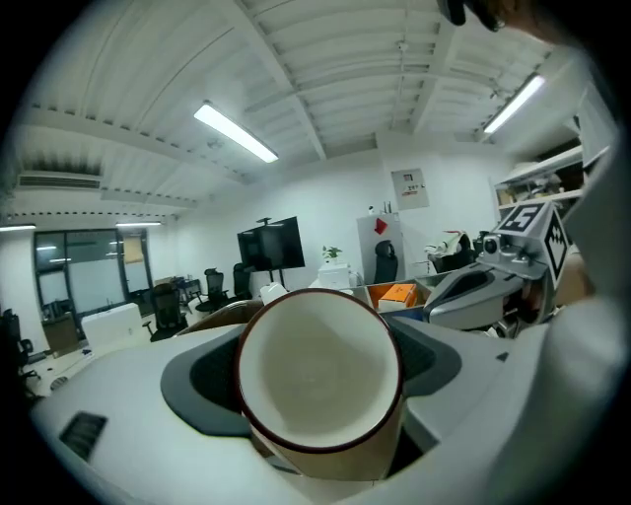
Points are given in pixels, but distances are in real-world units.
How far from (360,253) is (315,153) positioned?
1.826m

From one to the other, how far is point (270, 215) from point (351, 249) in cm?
151.2

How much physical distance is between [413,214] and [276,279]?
2.395 metres

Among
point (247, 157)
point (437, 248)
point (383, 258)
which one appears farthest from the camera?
point (247, 157)

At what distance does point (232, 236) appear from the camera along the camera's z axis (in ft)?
9.238

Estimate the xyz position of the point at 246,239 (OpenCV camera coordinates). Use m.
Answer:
(-1.114, -0.158, 2.239)

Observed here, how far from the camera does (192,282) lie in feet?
10.028

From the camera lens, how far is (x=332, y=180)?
2.233 m

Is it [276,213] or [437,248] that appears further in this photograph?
[276,213]

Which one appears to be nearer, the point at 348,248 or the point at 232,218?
the point at 348,248

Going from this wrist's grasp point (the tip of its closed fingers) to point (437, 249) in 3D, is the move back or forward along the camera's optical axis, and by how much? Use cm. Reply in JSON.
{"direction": "forward", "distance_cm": 91.1}

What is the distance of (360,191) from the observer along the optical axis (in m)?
2.131

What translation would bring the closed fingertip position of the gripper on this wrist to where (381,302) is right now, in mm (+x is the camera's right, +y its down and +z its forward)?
(196, 116, 328)

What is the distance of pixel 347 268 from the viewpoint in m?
1.407

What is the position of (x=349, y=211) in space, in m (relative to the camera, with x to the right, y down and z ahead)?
(0.494, -0.572, 2.200)

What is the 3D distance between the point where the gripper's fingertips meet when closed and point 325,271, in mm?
1361

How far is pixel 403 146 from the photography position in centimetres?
173.3

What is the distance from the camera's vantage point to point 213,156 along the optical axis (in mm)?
1774

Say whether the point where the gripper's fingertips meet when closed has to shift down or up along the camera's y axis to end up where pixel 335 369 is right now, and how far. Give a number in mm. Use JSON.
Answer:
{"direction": "down", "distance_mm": 25}

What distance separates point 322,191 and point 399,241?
138.2 centimetres

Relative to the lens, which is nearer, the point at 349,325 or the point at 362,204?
the point at 349,325

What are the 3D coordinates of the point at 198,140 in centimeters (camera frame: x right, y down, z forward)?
(-152.3, -140.0, 135.3)

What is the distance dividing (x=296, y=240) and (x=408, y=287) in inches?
62.46

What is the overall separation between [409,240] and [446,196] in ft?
2.862

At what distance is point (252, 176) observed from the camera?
2.593 m

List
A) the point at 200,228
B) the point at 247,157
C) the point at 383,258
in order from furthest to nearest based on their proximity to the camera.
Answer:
1. the point at 200,228
2. the point at 247,157
3. the point at 383,258

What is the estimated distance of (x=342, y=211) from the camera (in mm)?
2228
